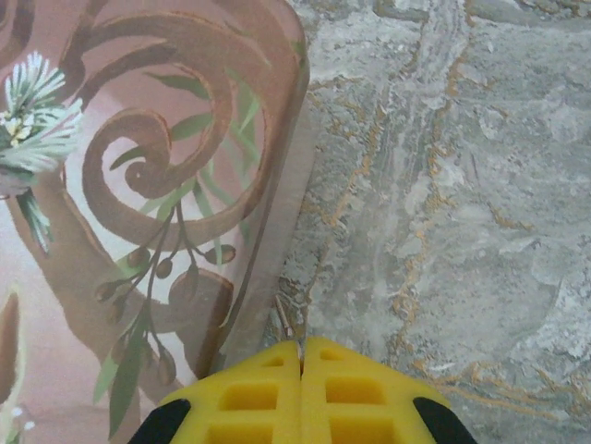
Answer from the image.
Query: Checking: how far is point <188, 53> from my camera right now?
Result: Point <188, 53> sits about 79 millimetres away.
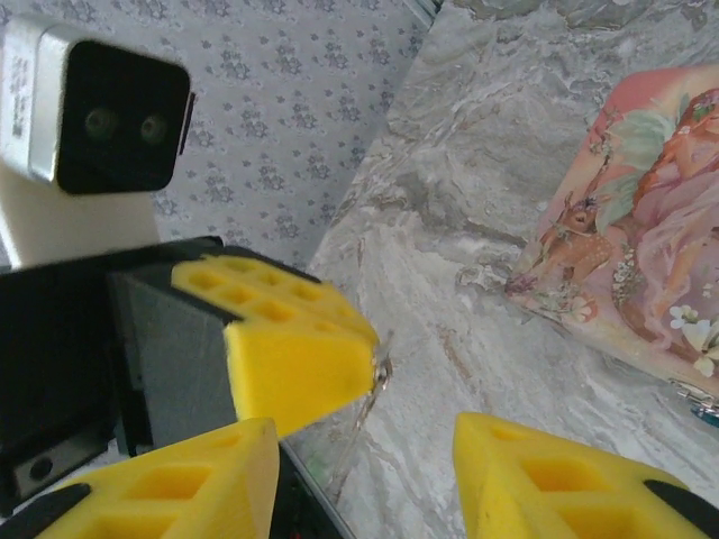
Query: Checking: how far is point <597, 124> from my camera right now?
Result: Point <597, 124> sits about 299 millimetres away.
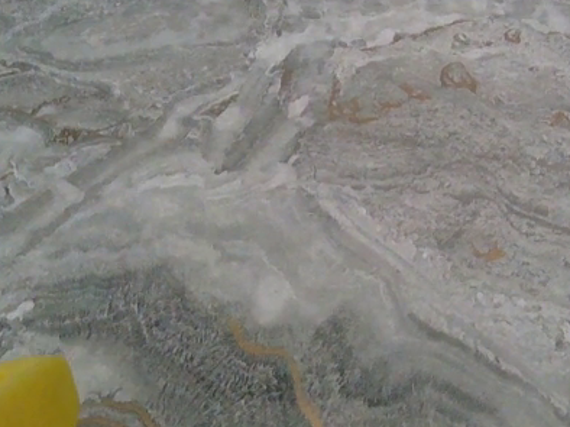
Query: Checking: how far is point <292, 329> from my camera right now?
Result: Point <292, 329> sits about 162 millimetres away.
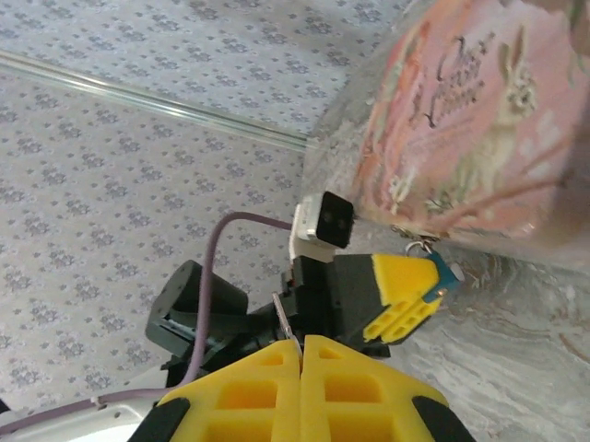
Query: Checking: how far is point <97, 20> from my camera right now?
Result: Point <97, 20> sits about 681 millimetres away.
